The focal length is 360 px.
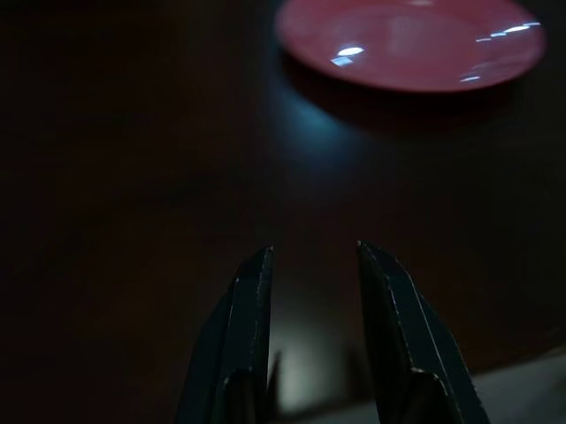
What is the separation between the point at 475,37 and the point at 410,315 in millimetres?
292

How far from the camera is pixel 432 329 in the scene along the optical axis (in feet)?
0.231

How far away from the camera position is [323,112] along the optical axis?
9.15 inches

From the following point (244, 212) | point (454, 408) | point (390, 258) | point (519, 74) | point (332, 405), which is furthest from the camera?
point (519, 74)

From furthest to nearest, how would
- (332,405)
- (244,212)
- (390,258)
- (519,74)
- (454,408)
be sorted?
(519,74)
(244,212)
(332,405)
(390,258)
(454,408)

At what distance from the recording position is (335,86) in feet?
0.821

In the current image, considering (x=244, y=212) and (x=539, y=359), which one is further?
(x=244, y=212)

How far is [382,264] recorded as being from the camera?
8.8 centimetres

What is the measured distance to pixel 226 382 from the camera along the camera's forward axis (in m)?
0.063

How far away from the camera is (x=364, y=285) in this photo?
99 millimetres

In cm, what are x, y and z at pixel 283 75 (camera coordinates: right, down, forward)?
(-0.2, -9.8, 26.0)

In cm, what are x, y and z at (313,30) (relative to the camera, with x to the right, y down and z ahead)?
(2.2, -14.3, 28.4)

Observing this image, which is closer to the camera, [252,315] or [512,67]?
[252,315]

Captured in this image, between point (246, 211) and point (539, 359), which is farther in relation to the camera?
point (246, 211)

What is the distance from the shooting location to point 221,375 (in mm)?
63

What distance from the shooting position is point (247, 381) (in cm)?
6.4

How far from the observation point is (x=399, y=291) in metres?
0.078

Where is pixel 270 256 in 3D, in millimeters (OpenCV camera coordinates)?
(-5, 13, 106)

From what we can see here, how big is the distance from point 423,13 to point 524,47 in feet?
0.294

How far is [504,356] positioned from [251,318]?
108 millimetres

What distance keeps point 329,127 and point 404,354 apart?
174 millimetres

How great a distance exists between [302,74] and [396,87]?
0.069 meters

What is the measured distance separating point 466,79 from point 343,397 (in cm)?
21.9
